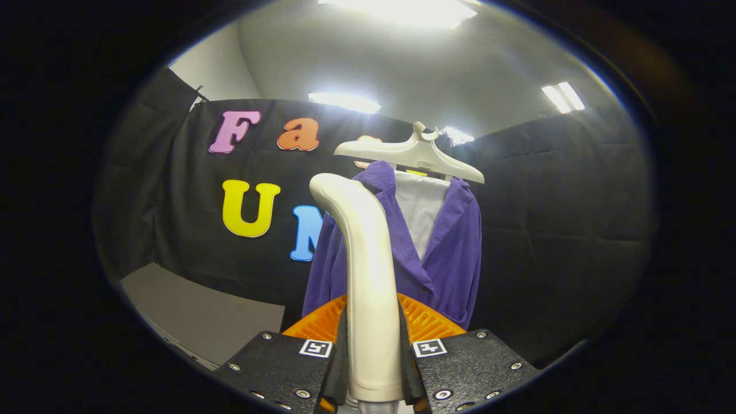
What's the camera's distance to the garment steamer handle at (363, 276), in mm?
108
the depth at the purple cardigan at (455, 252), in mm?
359
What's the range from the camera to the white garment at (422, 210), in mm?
367
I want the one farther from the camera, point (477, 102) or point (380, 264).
point (477, 102)
